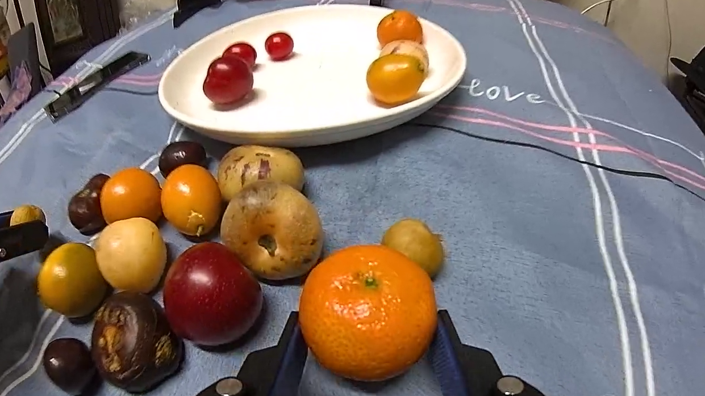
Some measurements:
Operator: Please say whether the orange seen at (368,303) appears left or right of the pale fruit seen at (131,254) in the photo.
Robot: Right.
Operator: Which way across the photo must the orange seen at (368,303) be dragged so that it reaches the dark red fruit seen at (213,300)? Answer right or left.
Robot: Left.
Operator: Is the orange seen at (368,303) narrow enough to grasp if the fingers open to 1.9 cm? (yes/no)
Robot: No.
